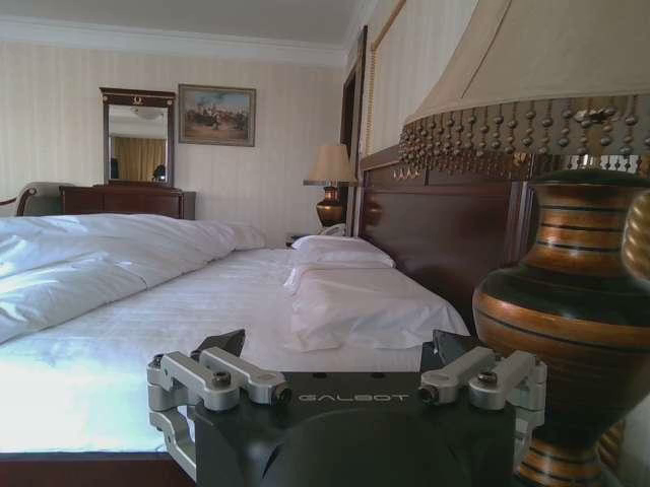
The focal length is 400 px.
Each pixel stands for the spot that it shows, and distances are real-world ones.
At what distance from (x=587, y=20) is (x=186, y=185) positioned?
4.296 m

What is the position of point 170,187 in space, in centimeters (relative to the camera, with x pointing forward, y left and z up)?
(412.9, 156.9, 61.6)

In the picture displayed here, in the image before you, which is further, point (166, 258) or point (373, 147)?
point (373, 147)

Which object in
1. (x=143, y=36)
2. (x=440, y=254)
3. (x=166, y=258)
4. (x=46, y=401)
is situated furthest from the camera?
(x=143, y=36)

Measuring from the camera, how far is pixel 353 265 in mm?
1471

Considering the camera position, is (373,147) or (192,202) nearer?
(373,147)

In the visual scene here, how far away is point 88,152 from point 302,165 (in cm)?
222.5

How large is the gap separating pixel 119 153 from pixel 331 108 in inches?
89.40

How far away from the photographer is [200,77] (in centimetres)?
409.8

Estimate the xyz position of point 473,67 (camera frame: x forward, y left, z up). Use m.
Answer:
(0.360, -0.139, 0.163)

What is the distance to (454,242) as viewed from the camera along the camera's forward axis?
3.979 feet

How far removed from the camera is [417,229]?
1552 mm

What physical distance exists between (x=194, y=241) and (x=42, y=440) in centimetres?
95.7

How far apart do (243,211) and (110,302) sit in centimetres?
315.4

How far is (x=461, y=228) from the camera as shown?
1.165 meters

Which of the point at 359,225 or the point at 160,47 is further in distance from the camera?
the point at 160,47

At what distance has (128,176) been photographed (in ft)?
13.603

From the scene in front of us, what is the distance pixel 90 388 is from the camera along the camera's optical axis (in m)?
0.824

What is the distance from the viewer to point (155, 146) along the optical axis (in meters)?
4.124

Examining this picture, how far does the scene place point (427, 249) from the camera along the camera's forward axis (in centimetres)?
144.5

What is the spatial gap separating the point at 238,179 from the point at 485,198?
355.6cm

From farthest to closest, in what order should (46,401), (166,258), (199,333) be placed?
(166,258), (199,333), (46,401)

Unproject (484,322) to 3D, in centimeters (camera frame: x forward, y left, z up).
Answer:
(46.9, -19.4, -9.0)
